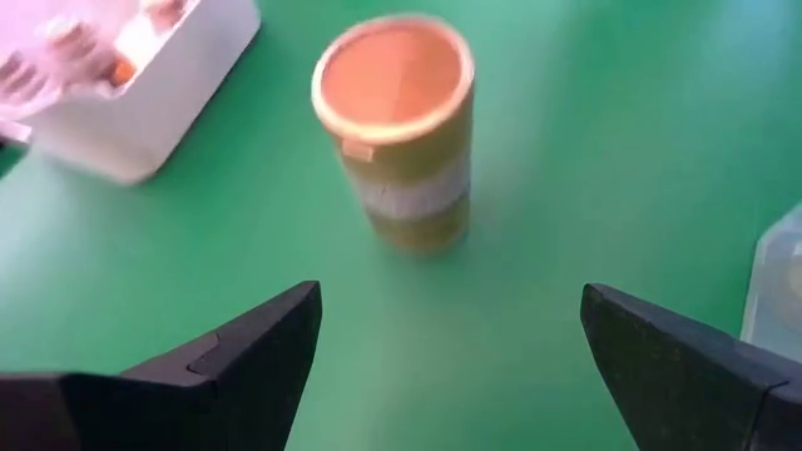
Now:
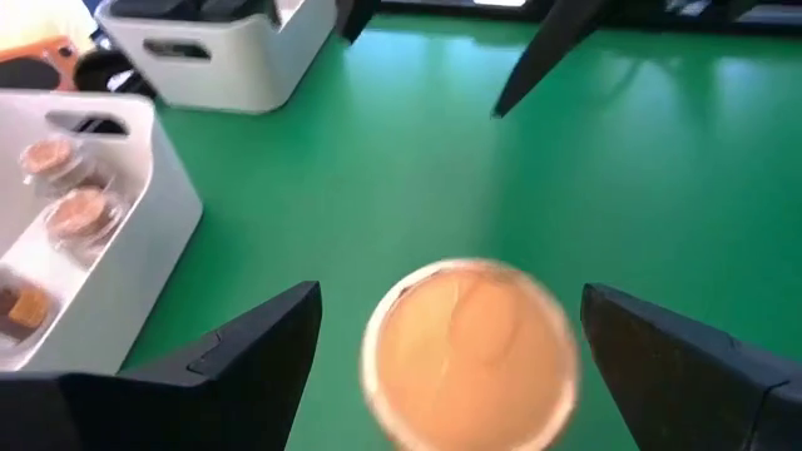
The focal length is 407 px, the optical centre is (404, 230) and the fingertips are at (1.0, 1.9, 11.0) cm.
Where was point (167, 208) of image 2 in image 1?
[229, 9]
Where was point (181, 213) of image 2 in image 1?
[240, 17]
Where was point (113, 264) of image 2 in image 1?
[181, 44]
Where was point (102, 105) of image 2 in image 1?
out of view
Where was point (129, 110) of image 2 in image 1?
out of view
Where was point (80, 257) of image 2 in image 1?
[157, 27]
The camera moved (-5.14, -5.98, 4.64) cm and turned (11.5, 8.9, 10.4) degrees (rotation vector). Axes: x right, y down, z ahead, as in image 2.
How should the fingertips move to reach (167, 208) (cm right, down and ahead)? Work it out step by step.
Match in image 1: (229, 9)
Lens distortion: small
With the camera's turn undone = (229, 9) rotated by (-11.5, -8.9, -10.4) degrees = (135, 131)
Parallax in y = 131 - 208 = -77 px
Pixels from centre = 131 - 230 = -99 px
Depth = (focal length * move down - pixels from centre * move ahead) / parallax = (407 * (-5.98) - (-99) * 4.64) / (-77) = (-2433.86 - (-459.36)) / (-77) = -1974.5 / (-77) = 25.6 cm
Right of the camera ≈ -15.1 cm
Down from the camera ≈ -1.4 cm
From the fingertips = (right, down, depth) - fingertips = (-15.1, -1.4, 25.6) - (1.0, 1.9, 11.0) = (-16.1, -3.3, 14.6) cm
Between the fingers? no
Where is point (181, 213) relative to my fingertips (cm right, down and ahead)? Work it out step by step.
Match in image 1: (240, 17)
Lens distortion: small
With the camera's turn undone = (240, 17) rotated by (-11.5, -8.9, -10.4) degrees = (147, 137)
Parallax in y = 137 - 213 = -76 px
Pixels from centre = 137 - 230 = -93 px
Depth = (focal length * move down - pixels from centre * move ahead) / parallax = (407 * (-5.98) - (-93) * 4.64) / (-76) = (-2433.86 - (-431.52)) / (-76) = -2002.34 / (-76) = 26.3 cm
Right of the camera ≈ -14.6 cm
Down from the camera ≈ -1.1 cm
From the fingertips = (right, down, depth) - fingertips = (-14.6, -1.1, 26.3) - (1.0, 1.9, 11.0) = (-15.6, -3.0, 15.3) cm
Between the fingers? no
